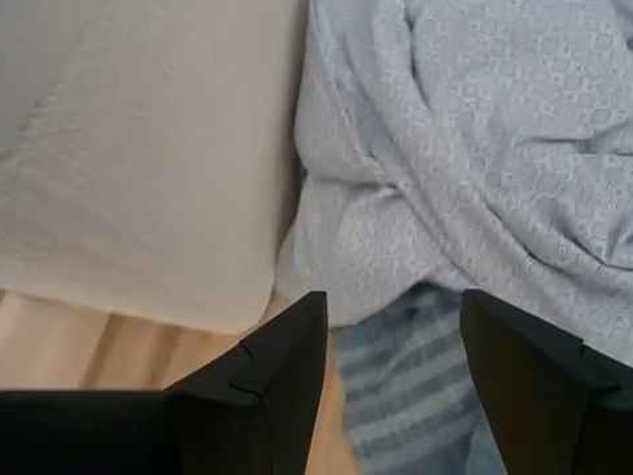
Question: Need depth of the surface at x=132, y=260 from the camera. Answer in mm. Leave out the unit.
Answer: 168

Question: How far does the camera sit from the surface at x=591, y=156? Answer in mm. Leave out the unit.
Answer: 178

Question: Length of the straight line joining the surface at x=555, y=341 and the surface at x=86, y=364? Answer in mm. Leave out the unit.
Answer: 331

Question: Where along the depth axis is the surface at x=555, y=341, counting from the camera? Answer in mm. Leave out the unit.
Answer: 71

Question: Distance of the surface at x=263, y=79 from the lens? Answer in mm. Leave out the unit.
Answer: 235

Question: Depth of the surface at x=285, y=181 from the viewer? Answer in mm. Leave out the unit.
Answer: 283

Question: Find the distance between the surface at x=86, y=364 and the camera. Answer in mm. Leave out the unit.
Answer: 318

